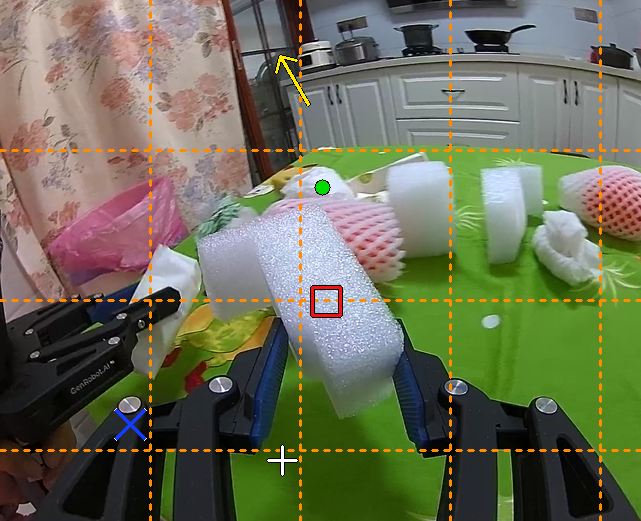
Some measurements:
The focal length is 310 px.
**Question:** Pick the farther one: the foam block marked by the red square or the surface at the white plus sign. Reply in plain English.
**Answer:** Farther: the surface at the white plus sign

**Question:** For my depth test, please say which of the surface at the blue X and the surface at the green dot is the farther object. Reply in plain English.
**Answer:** The surface at the green dot is farther.

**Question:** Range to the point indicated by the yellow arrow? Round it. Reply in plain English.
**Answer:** I'd estimate 203 centimetres.

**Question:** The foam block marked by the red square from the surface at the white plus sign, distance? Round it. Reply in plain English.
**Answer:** Roughly 11 centimetres.

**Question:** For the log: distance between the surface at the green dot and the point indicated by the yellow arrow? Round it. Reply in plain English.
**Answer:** 234 centimetres or so.

